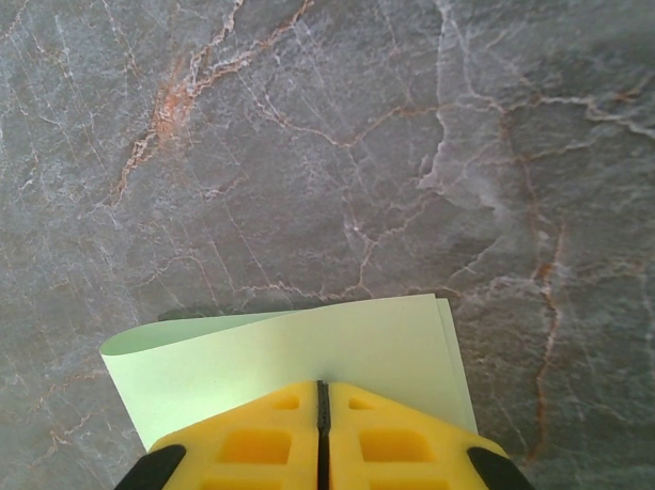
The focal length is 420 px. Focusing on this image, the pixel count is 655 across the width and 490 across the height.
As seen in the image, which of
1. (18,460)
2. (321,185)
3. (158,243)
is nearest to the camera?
(321,185)

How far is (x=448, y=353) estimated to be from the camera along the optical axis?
0.246 ft

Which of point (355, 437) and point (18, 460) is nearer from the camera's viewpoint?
point (355, 437)

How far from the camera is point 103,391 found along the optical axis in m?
0.141

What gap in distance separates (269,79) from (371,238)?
37 mm

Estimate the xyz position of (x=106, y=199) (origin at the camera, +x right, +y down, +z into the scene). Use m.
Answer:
(-0.062, -0.013, 0.116)

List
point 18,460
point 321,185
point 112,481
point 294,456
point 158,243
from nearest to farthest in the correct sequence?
point 294,456
point 321,185
point 158,243
point 112,481
point 18,460

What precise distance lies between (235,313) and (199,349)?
0.038 feet

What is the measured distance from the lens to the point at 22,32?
0.382 ft

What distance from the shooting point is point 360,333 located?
3.17 inches

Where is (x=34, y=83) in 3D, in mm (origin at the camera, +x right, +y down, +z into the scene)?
(-85, -47, 119)

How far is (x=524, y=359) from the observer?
0.230 ft

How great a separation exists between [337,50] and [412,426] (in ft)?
0.217

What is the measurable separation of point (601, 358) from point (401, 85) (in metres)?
0.054

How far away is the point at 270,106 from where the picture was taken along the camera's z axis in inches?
3.25

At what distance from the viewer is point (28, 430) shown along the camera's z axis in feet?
0.593

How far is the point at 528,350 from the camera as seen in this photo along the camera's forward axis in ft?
0.227

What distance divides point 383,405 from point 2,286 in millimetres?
160

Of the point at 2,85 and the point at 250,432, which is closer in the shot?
the point at 250,432

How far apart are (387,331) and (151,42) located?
3.24 inches

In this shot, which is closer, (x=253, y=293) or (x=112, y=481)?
(x=253, y=293)

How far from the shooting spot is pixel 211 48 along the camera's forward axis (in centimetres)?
8.6

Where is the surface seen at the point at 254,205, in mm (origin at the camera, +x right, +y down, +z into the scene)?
(-16, -9, 90)
